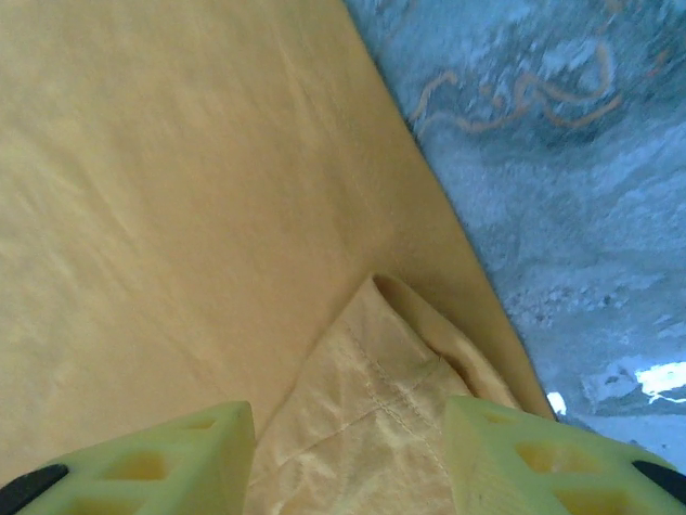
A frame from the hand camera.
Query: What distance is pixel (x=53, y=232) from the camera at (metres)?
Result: From the viewpoint of this photo, pixel (x=53, y=232) is 0.187 m away.
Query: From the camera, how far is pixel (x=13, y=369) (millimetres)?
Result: The z-distance from the camera to pixel (x=13, y=369) is 223 mm.
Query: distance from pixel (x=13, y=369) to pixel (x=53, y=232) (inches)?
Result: Pixel (x=53, y=232) lies at a distance from pixel (x=13, y=369) of about 3.6 in.
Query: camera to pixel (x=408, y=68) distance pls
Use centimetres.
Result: Pixel (x=408, y=68) is at a depth of 11.6 cm.
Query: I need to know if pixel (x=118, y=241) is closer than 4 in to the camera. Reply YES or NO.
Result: NO.
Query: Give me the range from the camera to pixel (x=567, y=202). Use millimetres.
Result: Measured from the camera, pixel (x=567, y=202) is 108 mm away.
